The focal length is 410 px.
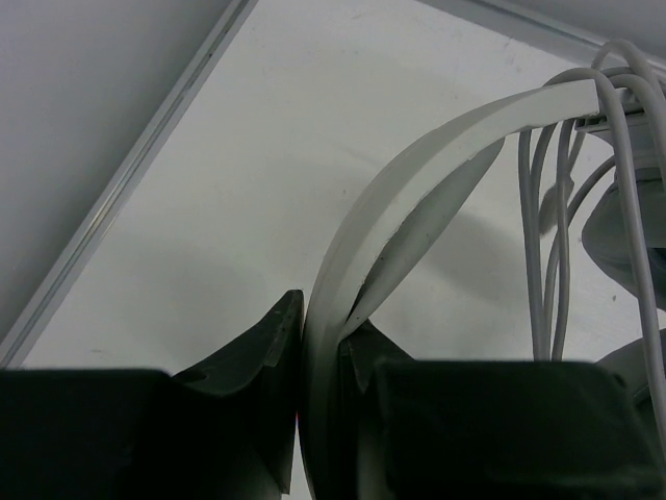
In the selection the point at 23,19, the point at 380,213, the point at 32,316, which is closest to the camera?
the point at 380,213

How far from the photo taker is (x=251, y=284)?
33.9 cm

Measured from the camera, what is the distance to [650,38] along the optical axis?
396 mm

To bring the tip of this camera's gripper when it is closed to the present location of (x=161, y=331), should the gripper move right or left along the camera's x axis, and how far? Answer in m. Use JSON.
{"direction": "left", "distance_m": 0.137}

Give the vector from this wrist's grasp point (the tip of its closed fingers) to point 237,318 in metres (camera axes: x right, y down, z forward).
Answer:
(-0.074, 0.035, 0.183)

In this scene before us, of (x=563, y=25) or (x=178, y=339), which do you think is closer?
(x=178, y=339)

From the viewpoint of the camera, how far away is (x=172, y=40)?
43.7 centimetres

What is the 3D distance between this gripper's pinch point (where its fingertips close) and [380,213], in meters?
0.063

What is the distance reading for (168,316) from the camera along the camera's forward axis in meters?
0.334

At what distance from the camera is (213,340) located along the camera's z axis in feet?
1.078

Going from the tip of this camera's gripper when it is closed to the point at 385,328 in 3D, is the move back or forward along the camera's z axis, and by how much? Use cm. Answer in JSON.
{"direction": "forward", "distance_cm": 17.6}

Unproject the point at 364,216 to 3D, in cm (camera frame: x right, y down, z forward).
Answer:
(0.7, -1.0, 9.9)

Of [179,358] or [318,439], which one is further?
[179,358]

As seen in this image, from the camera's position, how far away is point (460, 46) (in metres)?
0.391

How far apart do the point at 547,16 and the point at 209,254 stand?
419mm

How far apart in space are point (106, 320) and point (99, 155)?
0.597ft

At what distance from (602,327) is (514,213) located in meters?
0.114

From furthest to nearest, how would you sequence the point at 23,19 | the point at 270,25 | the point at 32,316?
the point at 270,25
the point at 32,316
the point at 23,19

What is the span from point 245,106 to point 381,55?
14.0 cm

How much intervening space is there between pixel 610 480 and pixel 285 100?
39.5 cm

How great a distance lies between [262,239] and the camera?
0.348m

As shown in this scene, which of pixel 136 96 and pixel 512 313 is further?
pixel 136 96

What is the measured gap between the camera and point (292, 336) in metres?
0.107

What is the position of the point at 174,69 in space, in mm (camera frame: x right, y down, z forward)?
(-175, -201, 436)

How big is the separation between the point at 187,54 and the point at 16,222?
9.58 inches

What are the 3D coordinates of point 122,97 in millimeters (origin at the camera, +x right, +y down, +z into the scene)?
(-222, -164, 418)

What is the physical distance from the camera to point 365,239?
0.094m
